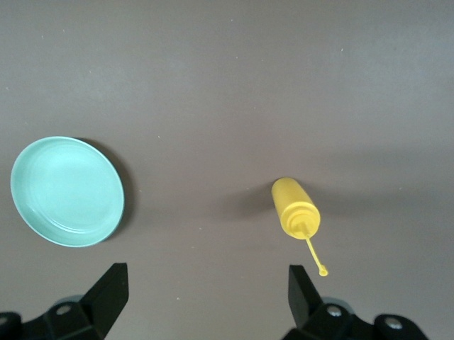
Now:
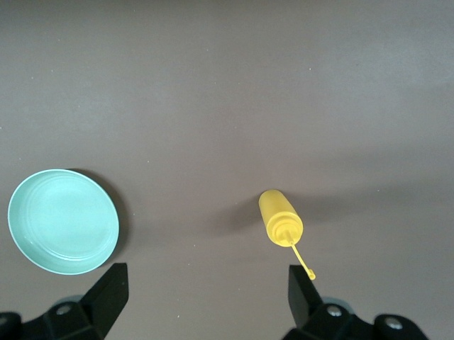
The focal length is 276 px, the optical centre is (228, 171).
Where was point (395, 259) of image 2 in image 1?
[409, 262]
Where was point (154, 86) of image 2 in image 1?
[171, 55]
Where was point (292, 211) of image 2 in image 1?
[310, 202]
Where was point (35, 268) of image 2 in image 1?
[37, 237]
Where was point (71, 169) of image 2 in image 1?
[78, 138]
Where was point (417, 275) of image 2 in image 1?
[430, 280]
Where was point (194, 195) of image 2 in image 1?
[204, 176]
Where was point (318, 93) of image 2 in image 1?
[347, 77]
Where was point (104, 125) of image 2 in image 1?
[115, 94]
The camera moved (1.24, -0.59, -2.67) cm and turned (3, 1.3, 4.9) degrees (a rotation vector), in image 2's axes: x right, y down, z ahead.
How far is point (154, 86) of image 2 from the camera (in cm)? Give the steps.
Match in image 1: (171, 55)
Lens distortion: small
Corrected for the turn = (171, 55) rotated by (-3, -1.3, -4.9) degrees = (157, 77)
Parallax in y = 77 - 86 = -9 px, too small to triangulate
Depth by eye ~ 46.0 cm
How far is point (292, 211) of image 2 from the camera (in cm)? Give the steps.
Match in image 1: (310, 202)
Lens distortion: small
Corrected for the turn = (310, 202) rotated by (-3, -1.3, -4.9) degrees = (307, 210)
Parallax in x = 307 - 292 = 15 px
Pixels from centre = 307 - 228 = 79 px
Depth = (focal length * move right - pixels from centre * move ahead) / parallax = (276 * 1.24 - 79 * (-2.67)) / 15 = (342.24 - (-210.93)) / 15 = 553.17 / 15 = 36.9 cm
